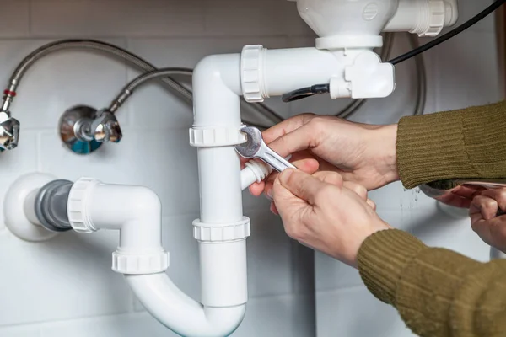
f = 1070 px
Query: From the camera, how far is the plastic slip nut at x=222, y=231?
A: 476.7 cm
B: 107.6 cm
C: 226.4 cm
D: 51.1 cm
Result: B
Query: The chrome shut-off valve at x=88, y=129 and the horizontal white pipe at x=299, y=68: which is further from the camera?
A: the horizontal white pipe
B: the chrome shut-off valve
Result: B
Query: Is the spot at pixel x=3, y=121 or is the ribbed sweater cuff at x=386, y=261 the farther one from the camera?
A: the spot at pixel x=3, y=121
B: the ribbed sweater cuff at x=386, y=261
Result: A
